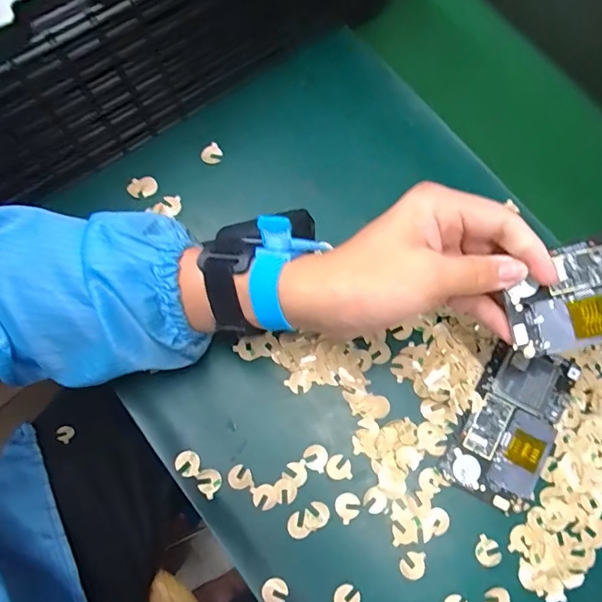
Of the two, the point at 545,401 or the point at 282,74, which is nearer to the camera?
the point at 545,401

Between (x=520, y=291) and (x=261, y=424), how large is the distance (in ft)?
0.675

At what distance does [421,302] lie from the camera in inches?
10.55

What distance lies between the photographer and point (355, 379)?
0.354m

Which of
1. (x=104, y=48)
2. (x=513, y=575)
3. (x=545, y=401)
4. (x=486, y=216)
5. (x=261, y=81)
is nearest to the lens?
(x=486, y=216)

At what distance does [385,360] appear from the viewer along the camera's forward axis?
358 mm

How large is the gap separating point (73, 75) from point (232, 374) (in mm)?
240

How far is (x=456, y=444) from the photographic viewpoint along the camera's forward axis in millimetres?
329

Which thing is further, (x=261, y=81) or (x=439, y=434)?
(x=261, y=81)

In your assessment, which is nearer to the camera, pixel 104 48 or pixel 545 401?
pixel 545 401

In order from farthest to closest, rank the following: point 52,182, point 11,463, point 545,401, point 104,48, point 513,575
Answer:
point 11,463 > point 52,182 > point 104,48 > point 545,401 > point 513,575

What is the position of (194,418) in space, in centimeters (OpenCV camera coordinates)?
(-7.9, 9.0, 35.7)

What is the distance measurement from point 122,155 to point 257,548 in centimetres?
34.7

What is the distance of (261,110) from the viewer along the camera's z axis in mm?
475

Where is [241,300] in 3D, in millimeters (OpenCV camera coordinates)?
(-36, 1, 300)

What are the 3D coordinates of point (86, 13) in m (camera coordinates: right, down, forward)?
(-0.139, -0.187, 0.347)

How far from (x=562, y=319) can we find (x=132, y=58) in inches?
14.14

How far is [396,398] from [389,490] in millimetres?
68

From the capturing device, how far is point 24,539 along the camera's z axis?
46.1 cm

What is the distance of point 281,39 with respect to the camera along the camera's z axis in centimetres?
45.5

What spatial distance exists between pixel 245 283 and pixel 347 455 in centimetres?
14.7

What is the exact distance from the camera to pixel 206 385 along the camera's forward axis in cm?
36.5

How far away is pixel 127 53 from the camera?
380 mm
